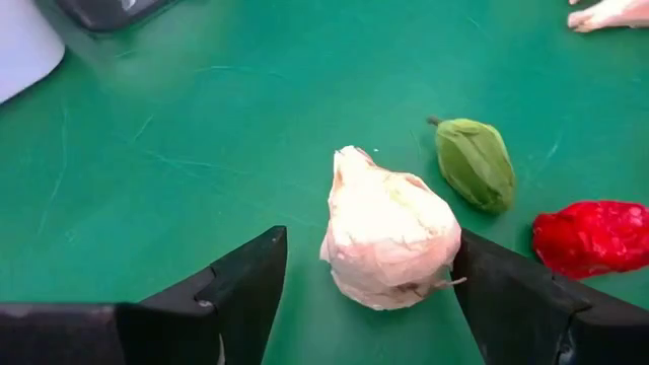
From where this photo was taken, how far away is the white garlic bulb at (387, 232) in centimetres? roughly 8.5 cm
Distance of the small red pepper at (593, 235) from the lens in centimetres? roughly 10.2 cm
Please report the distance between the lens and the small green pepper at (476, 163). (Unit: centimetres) roughly 11.8 cm
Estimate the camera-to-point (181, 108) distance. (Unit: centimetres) roughly 16.1 cm
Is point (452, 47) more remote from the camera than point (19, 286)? yes
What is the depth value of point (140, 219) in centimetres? roughly 13.4 cm
